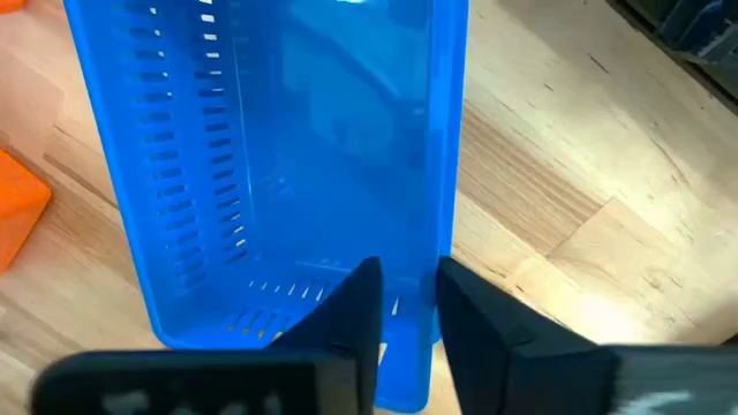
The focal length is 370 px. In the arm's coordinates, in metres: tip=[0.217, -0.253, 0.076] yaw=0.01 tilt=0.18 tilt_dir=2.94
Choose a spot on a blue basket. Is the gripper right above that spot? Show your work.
Blue basket: pixel (429, 271)
Going straight down, the gripper lands at: (423, 199)
Error right in the image ≈ 0.005 m
Error up in the image ≈ 0.002 m
Image right, in the arm's axes = (cos(yaw), sin(yaw)) = (cos(0.01), sin(0.01)) = (1.000, 0.010)
Image up, in the arm's axes = (-sin(yaw), cos(yaw)) = (-0.010, 1.000)
Move = error right × image right + error up × image up = 0.005 × (1.000, 0.010) + 0.002 × (-0.010, 1.000) = (0.005, 0.002) m
Target = tip + move = (0.217, -0.253) + (0.005, 0.002) = (0.222, -0.251) m
Length of the move = √(0.005² + 0.002²) = 0.005 m
Lined up (within 0.02 m)? 0.005 < 0.02, so yes
